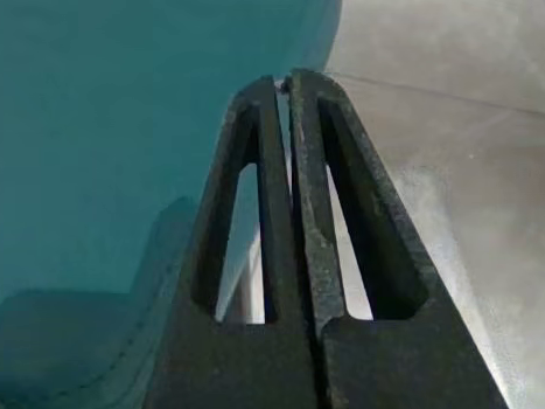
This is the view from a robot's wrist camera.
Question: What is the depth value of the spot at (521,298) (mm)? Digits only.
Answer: 902

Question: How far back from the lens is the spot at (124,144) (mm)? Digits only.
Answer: 217

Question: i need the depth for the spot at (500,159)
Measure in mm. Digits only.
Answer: 1033

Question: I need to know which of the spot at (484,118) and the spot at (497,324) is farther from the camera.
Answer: spot at (484,118)

